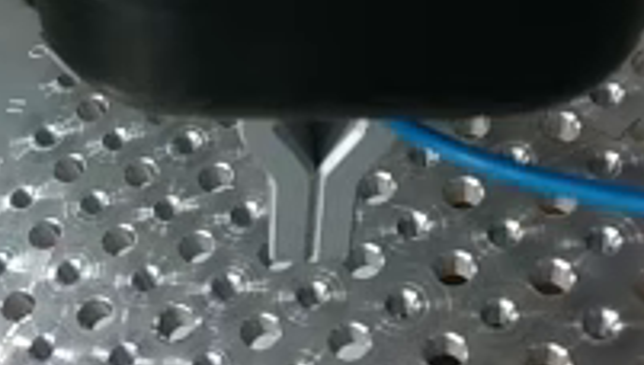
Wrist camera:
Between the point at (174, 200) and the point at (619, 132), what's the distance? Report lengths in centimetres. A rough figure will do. Around 11 cm, point to point.
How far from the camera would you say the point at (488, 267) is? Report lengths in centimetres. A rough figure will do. Somewhere near 22 cm.
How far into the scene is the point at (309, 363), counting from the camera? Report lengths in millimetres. The camera is 212 mm from the point at (309, 363).
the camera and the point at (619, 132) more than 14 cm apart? Yes.
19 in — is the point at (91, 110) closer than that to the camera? Yes.
